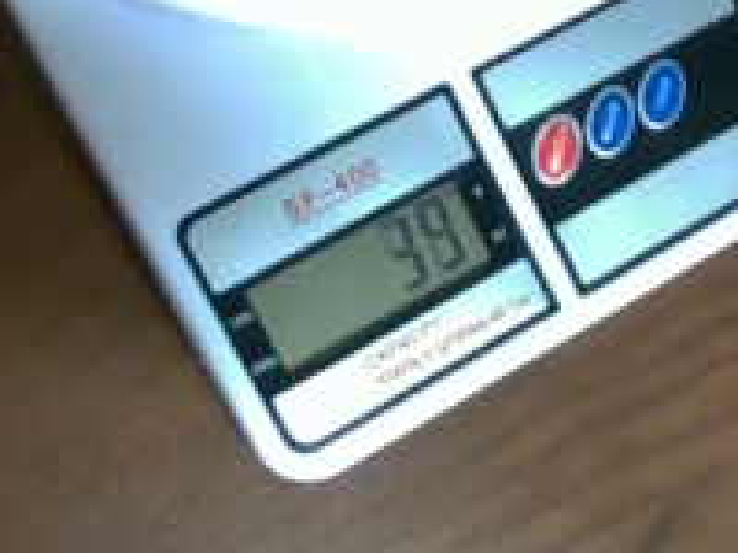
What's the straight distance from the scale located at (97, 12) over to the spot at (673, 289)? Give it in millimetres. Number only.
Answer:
146
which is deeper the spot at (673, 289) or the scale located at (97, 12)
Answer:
spot at (673, 289)
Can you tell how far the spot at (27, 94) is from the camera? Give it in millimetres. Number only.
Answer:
266
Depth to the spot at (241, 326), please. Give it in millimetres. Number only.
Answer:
248
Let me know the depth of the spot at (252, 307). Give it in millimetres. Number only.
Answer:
248
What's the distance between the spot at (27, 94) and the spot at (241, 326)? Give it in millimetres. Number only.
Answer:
72
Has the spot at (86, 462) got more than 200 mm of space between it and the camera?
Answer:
yes
